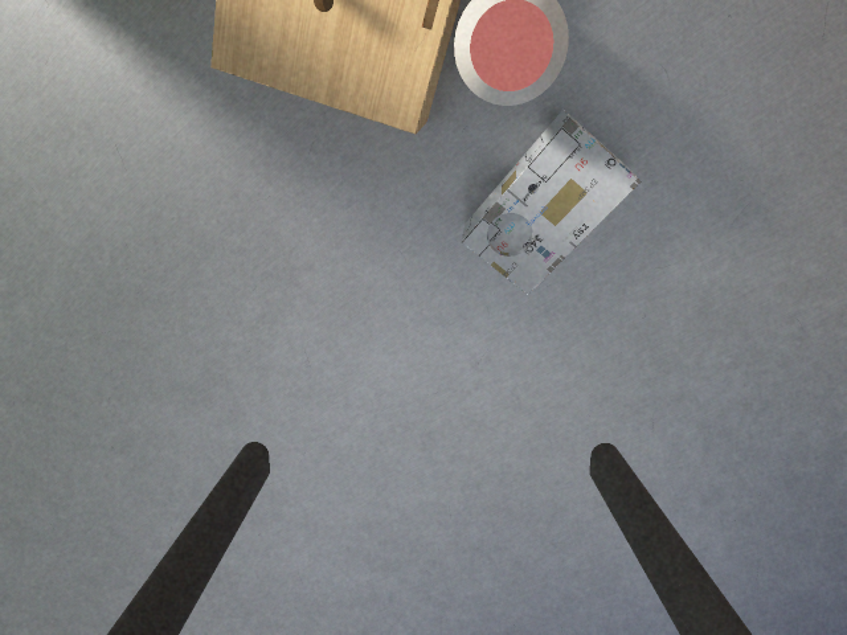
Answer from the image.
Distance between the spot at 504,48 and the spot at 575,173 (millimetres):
94
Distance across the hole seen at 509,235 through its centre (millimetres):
25
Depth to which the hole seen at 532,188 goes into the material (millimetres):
6
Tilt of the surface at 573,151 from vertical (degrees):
90
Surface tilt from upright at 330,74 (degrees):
90
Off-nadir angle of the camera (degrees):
29
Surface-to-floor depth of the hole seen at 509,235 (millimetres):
5
